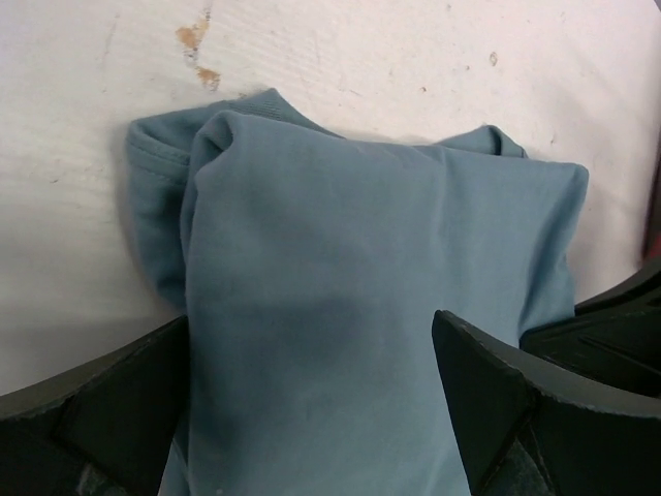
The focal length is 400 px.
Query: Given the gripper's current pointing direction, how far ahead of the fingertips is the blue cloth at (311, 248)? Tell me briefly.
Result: The axial distance from the jaws to the blue cloth at (311, 248) is 2.6cm.
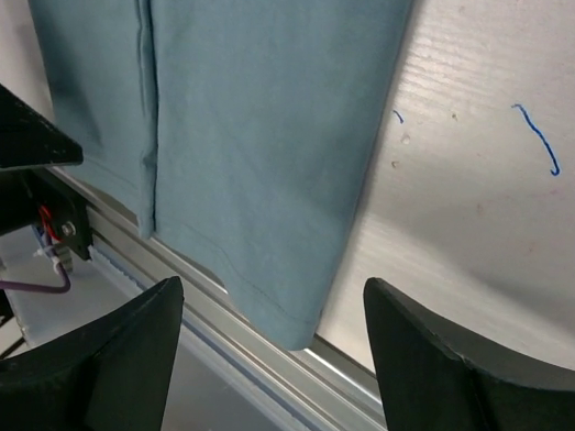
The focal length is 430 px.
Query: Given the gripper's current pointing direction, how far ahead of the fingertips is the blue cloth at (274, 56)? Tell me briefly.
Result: The axial distance from the jaws to the blue cloth at (274, 56) is 8.2cm.
